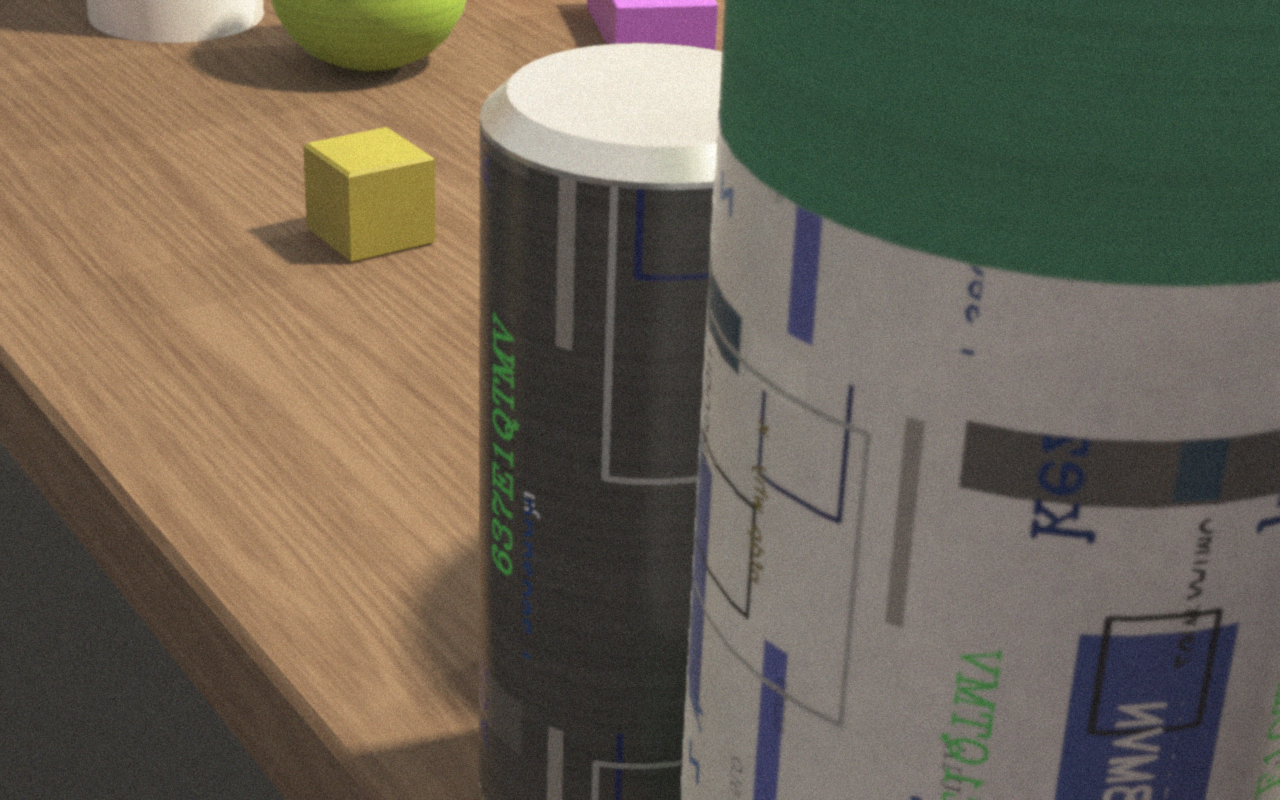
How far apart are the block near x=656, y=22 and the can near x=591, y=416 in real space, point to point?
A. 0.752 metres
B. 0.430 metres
B. 0.430 metres
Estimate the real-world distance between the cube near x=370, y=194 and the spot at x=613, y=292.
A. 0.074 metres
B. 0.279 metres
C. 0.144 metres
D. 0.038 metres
B. 0.279 metres
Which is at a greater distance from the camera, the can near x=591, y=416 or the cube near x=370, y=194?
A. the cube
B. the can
A. the cube
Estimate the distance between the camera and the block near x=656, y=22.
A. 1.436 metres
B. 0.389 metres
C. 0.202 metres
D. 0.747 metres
D. 0.747 metres
